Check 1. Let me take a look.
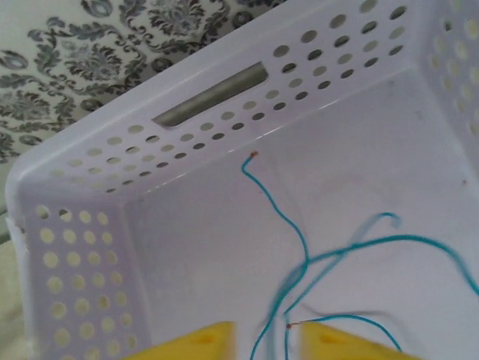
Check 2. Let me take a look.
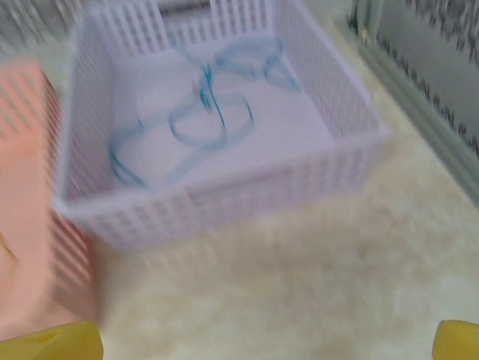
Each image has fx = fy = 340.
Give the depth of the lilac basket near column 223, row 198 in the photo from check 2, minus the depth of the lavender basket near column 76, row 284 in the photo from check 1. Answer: 0.061 metres
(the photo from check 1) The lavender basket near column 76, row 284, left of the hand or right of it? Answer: left
